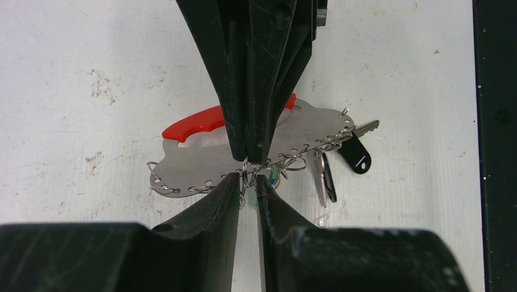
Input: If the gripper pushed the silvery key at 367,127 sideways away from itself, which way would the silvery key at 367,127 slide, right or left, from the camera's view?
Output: right
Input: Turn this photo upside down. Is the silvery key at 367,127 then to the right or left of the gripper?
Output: left
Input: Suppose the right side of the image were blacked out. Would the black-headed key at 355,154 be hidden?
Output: yes
